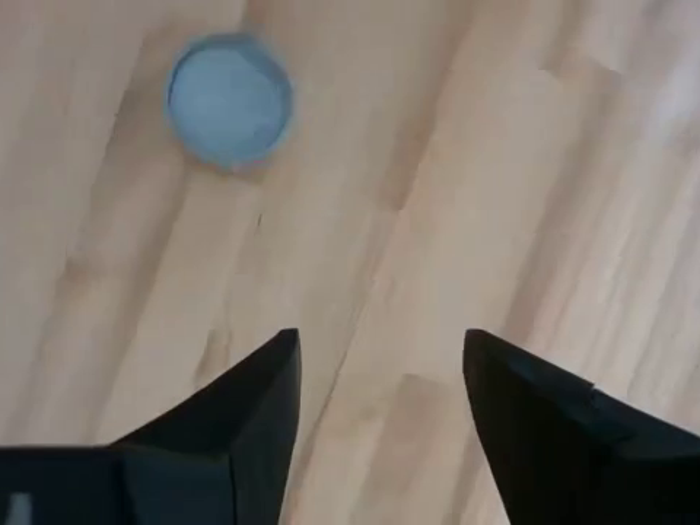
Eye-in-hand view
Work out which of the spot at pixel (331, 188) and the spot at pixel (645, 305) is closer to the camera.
the spot at pixel (331, 188)

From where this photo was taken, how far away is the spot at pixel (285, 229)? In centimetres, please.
30.5 centimetres

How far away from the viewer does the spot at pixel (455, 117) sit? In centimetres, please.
33.1 centimetres

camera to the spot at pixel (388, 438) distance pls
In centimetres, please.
34.7 centimetres

